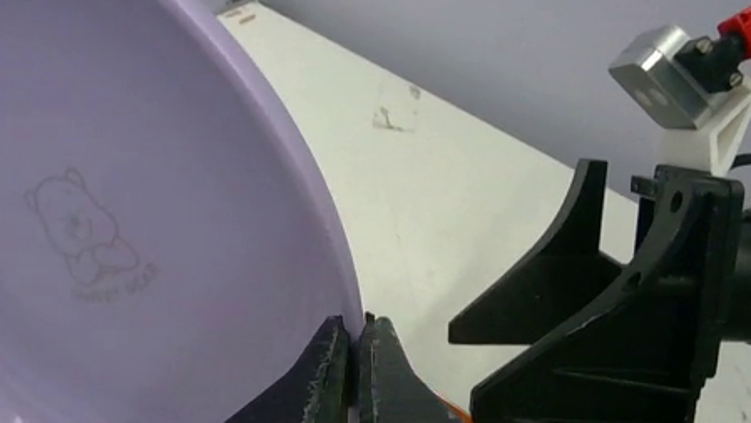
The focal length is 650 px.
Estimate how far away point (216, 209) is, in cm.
16.1
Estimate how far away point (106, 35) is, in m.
0.150
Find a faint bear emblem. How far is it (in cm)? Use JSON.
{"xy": [81, 228], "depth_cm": 19.0}
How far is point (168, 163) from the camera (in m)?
0.162
